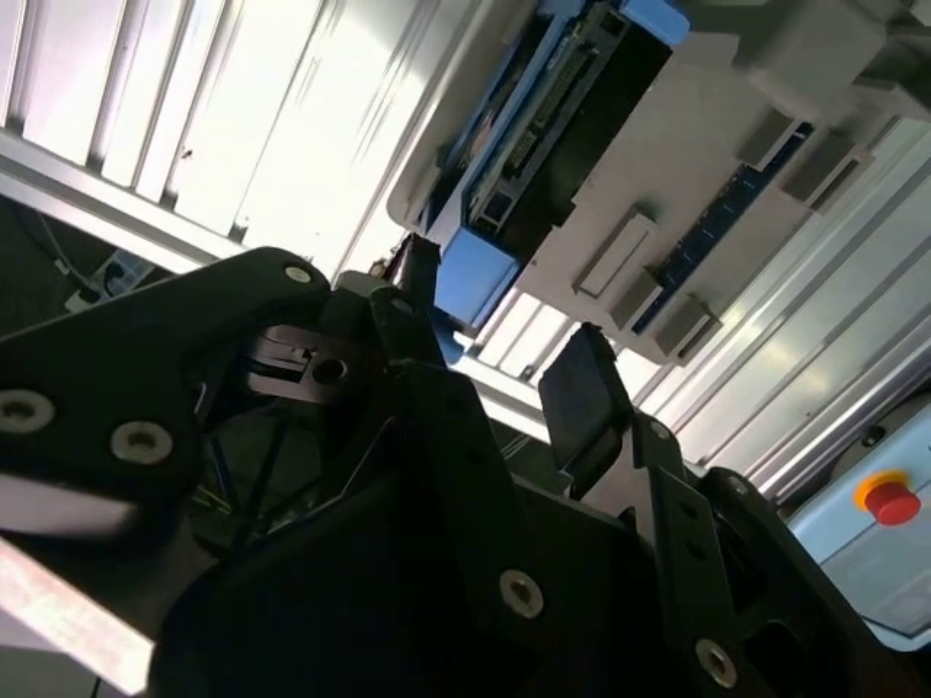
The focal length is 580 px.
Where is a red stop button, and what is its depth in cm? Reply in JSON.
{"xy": [893, 505], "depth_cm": 37.4}
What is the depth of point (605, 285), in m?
0.34
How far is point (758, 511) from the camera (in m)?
0.11
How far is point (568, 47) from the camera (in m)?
0.16
